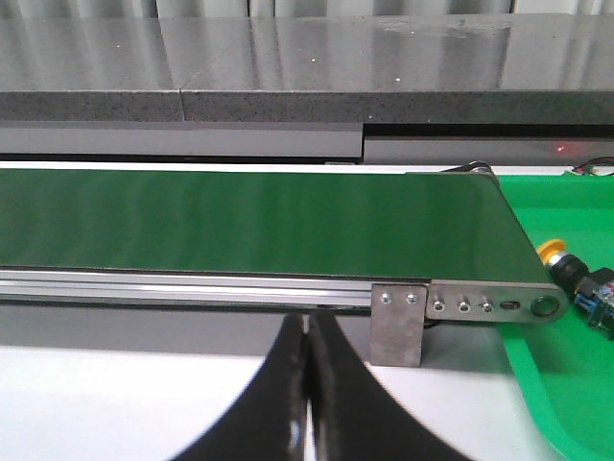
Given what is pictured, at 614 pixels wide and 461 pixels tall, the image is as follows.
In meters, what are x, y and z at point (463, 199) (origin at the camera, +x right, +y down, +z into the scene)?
(0.126, -0.016, 0.374)

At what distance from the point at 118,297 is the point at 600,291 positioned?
32.9 centimetres

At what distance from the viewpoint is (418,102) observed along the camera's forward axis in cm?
54.6

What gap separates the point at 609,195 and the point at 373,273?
0.328 m

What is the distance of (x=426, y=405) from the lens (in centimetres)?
29.4

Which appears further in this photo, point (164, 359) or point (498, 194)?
point (498, 194)

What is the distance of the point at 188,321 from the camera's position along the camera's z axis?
14.29 inches

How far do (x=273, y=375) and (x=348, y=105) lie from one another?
0.502 meters

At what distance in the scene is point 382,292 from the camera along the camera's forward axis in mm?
291

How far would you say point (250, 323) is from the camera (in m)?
0.360

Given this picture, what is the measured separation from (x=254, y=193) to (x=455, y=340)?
19.0 cm

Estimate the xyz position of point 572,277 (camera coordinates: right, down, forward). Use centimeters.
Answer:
(20.0, 4.3, 35.5)

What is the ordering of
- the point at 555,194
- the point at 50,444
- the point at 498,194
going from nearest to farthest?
the point at 50,444, the point at 498,194, the point at 555,194

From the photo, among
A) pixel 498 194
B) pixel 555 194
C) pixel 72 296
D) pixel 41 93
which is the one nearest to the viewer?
pixel 72 296

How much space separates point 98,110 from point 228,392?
425 millimetres

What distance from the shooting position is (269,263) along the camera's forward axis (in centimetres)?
30.5

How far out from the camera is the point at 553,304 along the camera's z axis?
0.283 metres

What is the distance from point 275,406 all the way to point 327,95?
1.672 feet

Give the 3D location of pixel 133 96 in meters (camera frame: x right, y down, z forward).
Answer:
(-0.205, -0.148, 0.572)

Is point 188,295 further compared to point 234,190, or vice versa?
point 234,190

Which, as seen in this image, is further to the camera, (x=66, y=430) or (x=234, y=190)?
(x=234, y=190)

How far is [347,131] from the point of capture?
0.585 meters

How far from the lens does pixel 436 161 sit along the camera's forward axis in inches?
23.69
